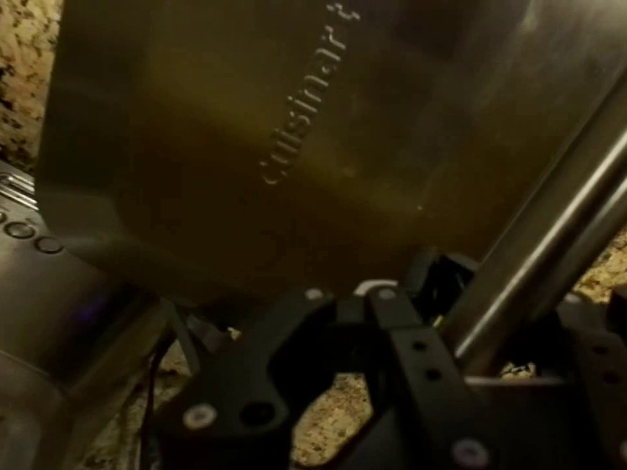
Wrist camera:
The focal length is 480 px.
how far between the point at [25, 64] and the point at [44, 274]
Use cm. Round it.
I get 19 centimetres.
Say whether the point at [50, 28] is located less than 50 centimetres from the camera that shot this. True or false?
True.
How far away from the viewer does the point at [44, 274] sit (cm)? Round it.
I'd estimate 37 centimetres.
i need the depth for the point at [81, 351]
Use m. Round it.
Maybe 0.35 metres.
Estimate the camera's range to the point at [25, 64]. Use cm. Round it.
It's roughly 42 centimetres from the lens.
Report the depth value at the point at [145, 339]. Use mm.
441 millimetres or so.
